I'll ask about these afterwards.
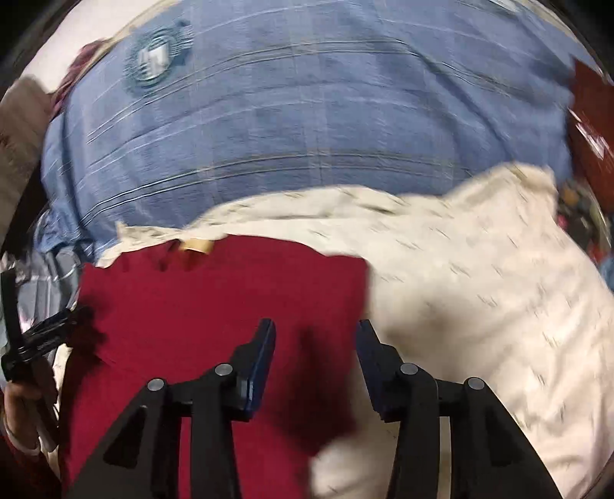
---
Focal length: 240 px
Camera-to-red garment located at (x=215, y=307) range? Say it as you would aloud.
nineteen centimetres
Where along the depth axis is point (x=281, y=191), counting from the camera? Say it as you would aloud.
twenty-nine centimetres
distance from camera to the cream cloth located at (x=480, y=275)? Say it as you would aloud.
eighteen centimetres
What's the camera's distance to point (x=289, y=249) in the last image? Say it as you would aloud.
twenty-five centimetres
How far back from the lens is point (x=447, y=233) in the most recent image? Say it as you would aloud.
twenty-three centimetres
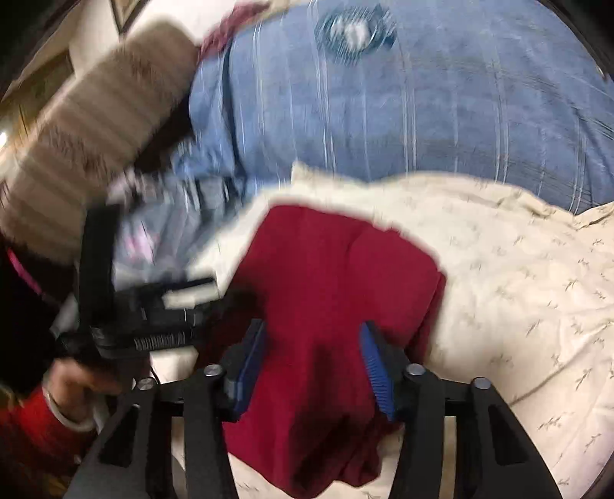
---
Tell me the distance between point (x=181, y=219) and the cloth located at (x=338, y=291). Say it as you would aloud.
forty-five centimetres
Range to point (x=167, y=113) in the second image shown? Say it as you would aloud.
forty-seven centimetres
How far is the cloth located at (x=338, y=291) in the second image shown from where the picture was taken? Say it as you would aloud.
eighteen centimetres
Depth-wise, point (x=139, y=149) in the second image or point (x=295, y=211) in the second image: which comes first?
point (x=295, y=211) in the second image
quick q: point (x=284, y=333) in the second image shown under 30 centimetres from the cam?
yes
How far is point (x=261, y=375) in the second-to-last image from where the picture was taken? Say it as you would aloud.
eight centimetres
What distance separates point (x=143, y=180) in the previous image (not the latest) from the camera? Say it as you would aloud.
twenty-nine centimetres
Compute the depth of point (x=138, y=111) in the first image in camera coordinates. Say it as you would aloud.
twenty-four centimetres
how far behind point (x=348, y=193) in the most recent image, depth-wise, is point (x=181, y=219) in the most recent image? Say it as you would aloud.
eight centimetres
